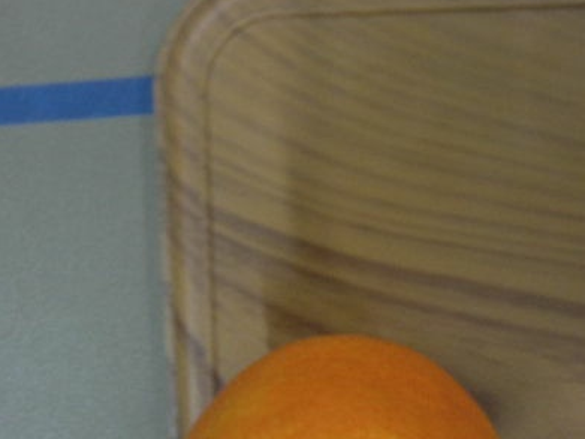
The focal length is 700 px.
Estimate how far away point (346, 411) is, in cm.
12.7
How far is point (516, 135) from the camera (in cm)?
16.8
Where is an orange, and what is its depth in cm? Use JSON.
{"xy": [334, 411], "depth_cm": 12.7}
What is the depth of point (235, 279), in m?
0.176
